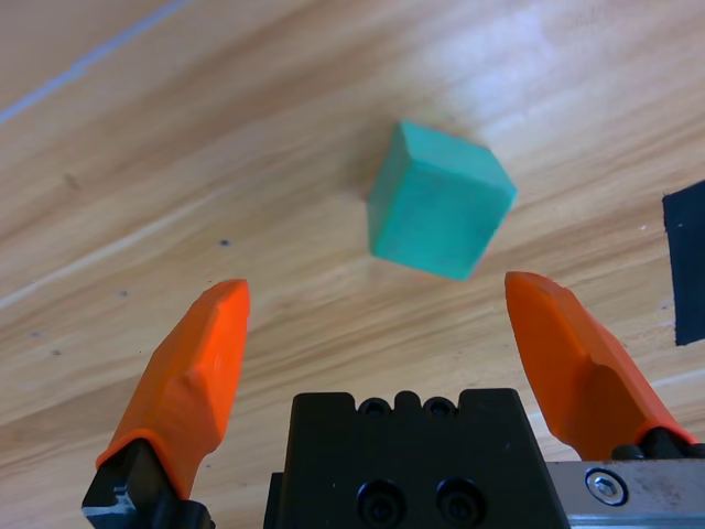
farther from camera: the green cube at pixel 437,202 or the black tape at pixel 685,261?
Options: the black tape | the green cube
Answer: the black tape
What is the depth value of point 614,177?
Options: 18.4 cm | 9.5 cm
Answer: 18.4 cm
How far is the green cube at pixel 437,202 away from the black tape at pixel 685,261?
Options: 14.7 cm | 23.4 cm | 9.3 cm
Answer: 14.7 cm
How much distance separates the camera from point 555,444?
Options: 29.5 cm | 16.5 cm | 52.8 cm
Answer: 29.5 cm
Does point 457,146 appear closer to the camera than point 472,330 in this picture?
Options: Yes | No
Answer: Yes
Depth of point 582,440 from the viewer?
Options: 6.8 cm | 9.8 cm
Answer: 9.8 cm
